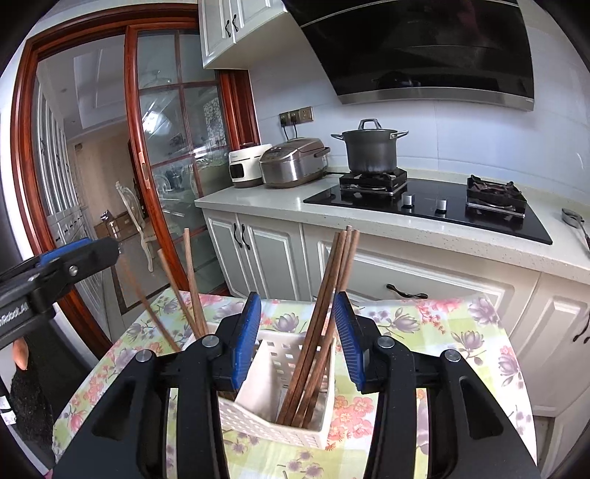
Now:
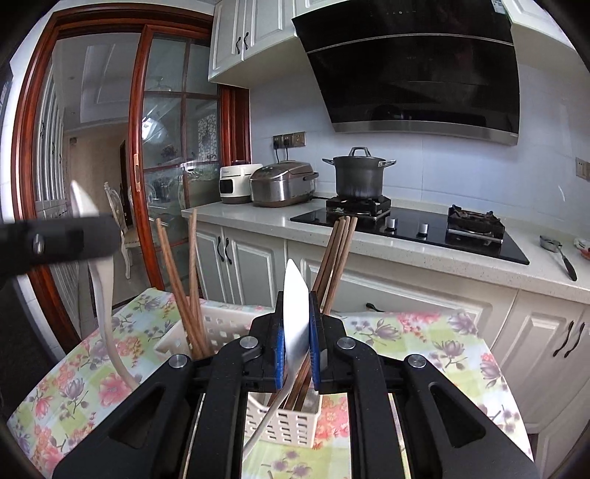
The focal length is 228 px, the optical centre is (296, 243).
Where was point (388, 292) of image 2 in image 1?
[408, 273]
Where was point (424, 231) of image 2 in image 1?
[443, 207]
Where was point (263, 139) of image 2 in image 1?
[270, 118]
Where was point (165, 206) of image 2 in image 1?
[179, 197]
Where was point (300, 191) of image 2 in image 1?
[312, 168]
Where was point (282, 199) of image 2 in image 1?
[295, 179]
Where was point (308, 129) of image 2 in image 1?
[315, 104]
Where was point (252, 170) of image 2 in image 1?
[261, 151]
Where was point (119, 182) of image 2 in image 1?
[131, 177]
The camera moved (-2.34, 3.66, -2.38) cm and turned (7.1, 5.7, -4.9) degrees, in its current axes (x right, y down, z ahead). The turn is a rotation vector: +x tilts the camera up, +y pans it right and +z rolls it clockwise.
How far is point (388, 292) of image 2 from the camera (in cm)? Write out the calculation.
In image 1: (408, 273)
Lens distortion: too large to triangulate
Estimated depth ≈ 59.9 cm
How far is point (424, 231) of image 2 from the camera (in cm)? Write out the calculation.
In image 1: (443, 207)
Lens distortion: too large to triangulate
Estimated depth ≈ 57.3 cm
